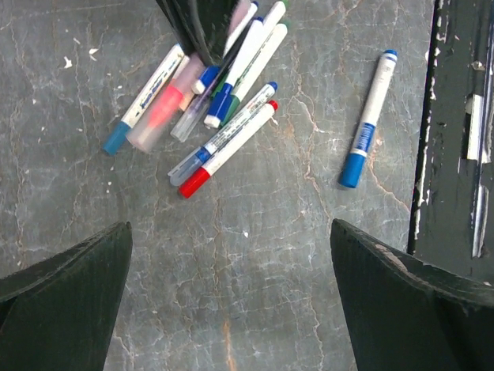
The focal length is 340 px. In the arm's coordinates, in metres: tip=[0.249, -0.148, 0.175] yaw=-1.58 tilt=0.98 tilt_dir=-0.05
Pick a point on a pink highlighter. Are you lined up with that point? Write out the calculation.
Pink highlighter: pixel (144, 135)
Spot straight below the gripper: (221, 224)
Gap right in the picture ~ -0.070 m
Gap up in the picture ~ 0.081 m
Picture right, in the arm's axes = (cos(yaw), sin(yaw)) = (cos(-1.58), sin(-1.58)) = (-0.009, -1.000)
Picture up, in the arm's axes = (-sin(yaw), cos(yaw)) = (1.000, -0.009)
Move = gap right * picture right + gap up * picture up = -0.070 * (-0.009, -1.000) + 0.081 * (1.000, -0.009) = (0.082, 0.069) m
New position = tip + move = (0.249, -0.148) + (0.082, 0.069) = (0.331, -0.079) m
Distance to move = sqrt(0.082**2 + 0.069**2) = 0.107 m
Lined up (within 0.02 m)? 0.107 >= 0.02, so no
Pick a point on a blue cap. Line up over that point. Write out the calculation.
Blue cap: pixel (348, 180)
Spot straight below the gripper: (221, 224)
Gap right in the picture ~ 0.122 m
Gap up in the picture ~ 0.041 m
Picture right, in the arm's axes = (cos(yaw), sin(yaw)) = (cos(-1.58), sin(-1.58)) = (-0.009, -1.000)
Picture up, in the arm's axes = (-sin(yaw), cos(yaw)) = (1.000, -0.009)
Move = gap right * picture right + gap up * picture up = 0.122 * (-0.009, -1.000) + 0.041 * (1.000, -0.009) = (0.040, -0.122) m
New position = tip + move = (0.249, -0.148) + (0.040, -0.122) = (0.289, -0.270) m
Distance to move = sqrt(0.040**2 + (-0.122)**2) = 0.128 m
Lined up before moving (within 0.02 m)? 0.128 >= 0.02, so no
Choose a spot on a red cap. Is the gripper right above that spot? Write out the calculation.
Red cap: pixel (195, 181)
Spot straight below the gripper: (221, 224)
Gap right in the picture ~ -0.022 m
Gap up in the picture ~ 0.039 m
Picture right, in the arm's axes = (cos(yaw), sin(yaw)) = (cos(-1.58), sin(-1.58)) = (-0.009, -1.000)
Picture up, in the arm's axes = (-sin(yaw), cos(yaw)) = (1.000, -0.009)
Move = gap right * picture right + gap up * picture up = -0.022 * (-0.009, -1.000) + 0.039 * (1.000, -0.009) = (0.039, 0.022) m
New position = tip + move = (0.249, -0.148) + (0.039, 0.022) = (0.288, -0.126) m
Distance to move = sqrt(0.039**2 + 0.022**2) = 0.045 m
Lined up (within 0.02 m)? 0.045 >= 0.02, so no
